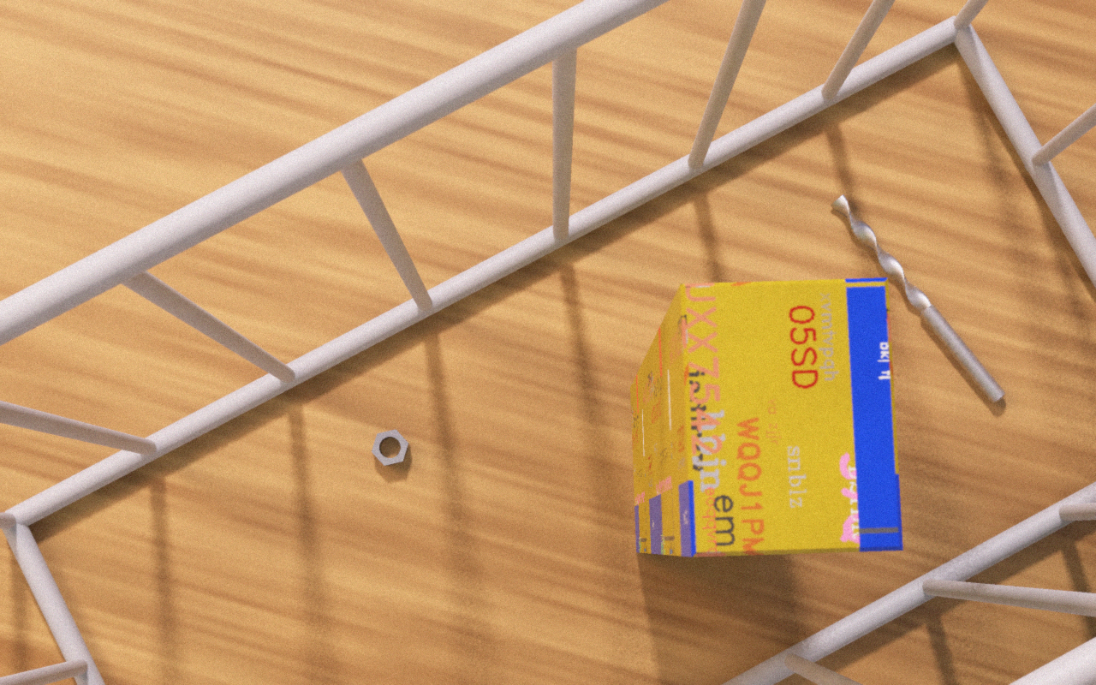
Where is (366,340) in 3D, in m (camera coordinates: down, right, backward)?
(-0.001, -0.053, -0.488)

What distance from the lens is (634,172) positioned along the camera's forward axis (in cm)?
50.2

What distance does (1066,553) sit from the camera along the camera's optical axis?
488 millimetres

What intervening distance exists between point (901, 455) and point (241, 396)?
7.66 inches

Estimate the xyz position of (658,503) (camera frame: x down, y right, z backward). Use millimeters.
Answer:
(36, 25, -377)

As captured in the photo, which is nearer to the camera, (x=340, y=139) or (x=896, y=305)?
(x=340, y=139)

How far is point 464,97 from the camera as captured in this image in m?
0.297

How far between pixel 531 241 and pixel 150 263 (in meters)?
0.209

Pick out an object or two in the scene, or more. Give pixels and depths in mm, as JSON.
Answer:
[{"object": "box", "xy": [768, 422], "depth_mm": 294}, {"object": "nut", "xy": [379, 442], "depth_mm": 487}]

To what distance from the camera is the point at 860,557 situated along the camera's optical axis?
1.600ft

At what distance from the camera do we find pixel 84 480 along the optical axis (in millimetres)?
483

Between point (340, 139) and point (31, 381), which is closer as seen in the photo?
point (340, 139)

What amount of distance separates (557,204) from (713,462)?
0.528 ft

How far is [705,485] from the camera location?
29.3 centimetres

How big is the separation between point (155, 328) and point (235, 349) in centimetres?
10.1

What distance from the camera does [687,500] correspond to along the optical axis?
0.297 meters

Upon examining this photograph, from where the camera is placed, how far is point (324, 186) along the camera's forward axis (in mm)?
502
